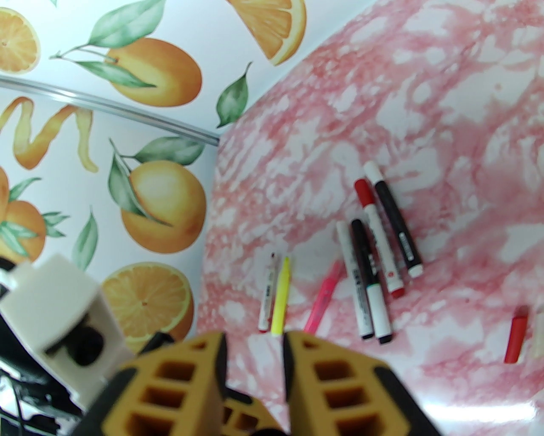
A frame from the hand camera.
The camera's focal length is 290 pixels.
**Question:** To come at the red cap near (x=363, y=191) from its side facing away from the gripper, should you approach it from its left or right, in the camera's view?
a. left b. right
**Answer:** b.

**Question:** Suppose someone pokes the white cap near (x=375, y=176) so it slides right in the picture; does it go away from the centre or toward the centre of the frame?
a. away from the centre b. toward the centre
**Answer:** a.

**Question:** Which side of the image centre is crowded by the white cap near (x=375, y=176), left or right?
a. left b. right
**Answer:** b.

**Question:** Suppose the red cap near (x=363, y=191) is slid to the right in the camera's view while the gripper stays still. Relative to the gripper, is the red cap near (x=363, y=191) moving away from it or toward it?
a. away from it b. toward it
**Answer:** a.

